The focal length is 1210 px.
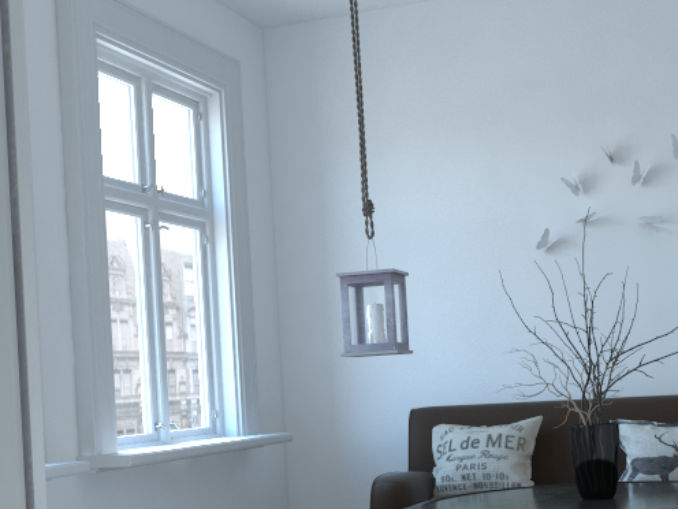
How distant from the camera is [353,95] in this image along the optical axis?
6160mm

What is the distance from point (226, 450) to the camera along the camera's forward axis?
5037mm

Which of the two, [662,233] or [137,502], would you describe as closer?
[137,502]

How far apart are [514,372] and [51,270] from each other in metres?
2.36

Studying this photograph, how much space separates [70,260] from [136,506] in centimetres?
102

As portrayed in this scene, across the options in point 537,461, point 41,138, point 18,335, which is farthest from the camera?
point 537,461

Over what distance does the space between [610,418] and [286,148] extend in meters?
2.16

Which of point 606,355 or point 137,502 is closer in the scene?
point 137,502

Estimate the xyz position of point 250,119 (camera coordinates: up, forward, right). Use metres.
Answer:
(0.66, 6.13, -0.44)

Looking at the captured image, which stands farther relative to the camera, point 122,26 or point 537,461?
point 537,461

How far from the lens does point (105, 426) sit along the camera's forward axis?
450 centimetres

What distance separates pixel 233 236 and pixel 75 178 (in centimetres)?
126

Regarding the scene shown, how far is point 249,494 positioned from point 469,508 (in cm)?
175

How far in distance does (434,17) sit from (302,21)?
69cm

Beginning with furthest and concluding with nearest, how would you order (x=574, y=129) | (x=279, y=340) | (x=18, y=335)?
(x=279, y=340) → (x=574, y=129) → (x=18, y=335)

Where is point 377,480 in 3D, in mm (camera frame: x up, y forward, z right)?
(-972, 5148, 167)

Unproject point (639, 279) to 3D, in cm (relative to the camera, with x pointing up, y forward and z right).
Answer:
(-12, 556, 138)

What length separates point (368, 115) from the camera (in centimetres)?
612

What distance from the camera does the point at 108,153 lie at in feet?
16.4

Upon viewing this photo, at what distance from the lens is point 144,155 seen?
5212mm

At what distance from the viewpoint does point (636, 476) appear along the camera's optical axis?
5013 millimetres

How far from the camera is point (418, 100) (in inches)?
237

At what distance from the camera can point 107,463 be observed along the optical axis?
4360 millimetres
